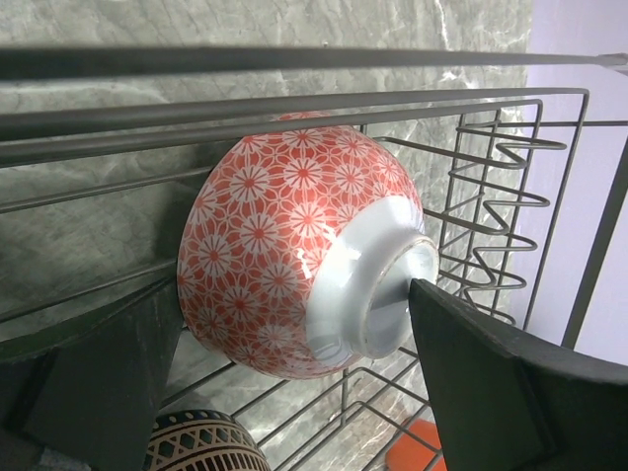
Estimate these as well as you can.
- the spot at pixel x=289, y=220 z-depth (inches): 4.4
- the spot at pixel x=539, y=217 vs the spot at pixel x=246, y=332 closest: spot at pixel x=246, y=332
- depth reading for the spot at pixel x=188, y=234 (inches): 4.8
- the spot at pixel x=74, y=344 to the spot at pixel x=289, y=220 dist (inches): 2.4
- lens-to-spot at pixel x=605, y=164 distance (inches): 15.9
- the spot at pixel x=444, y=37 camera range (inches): 10.3
